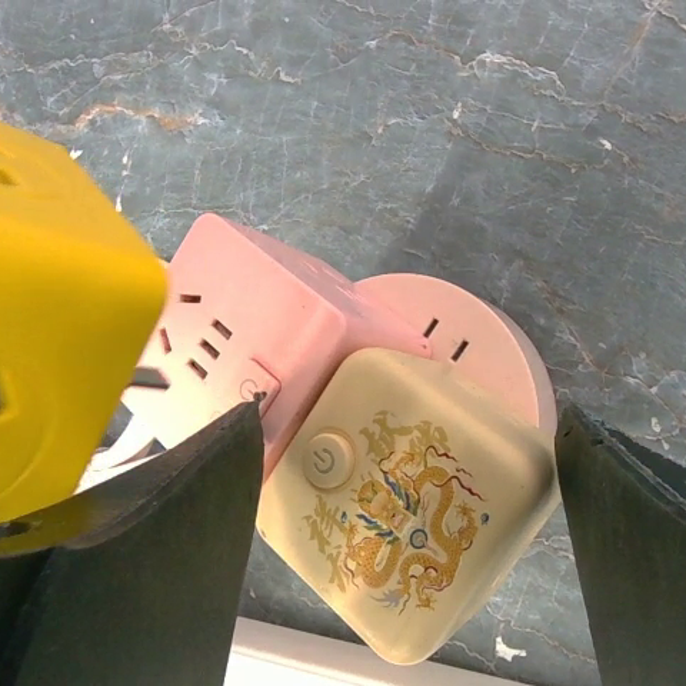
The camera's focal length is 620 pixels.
from the fingertips, is the beige block seen at x=408, y=536 under 12 mm away -> No
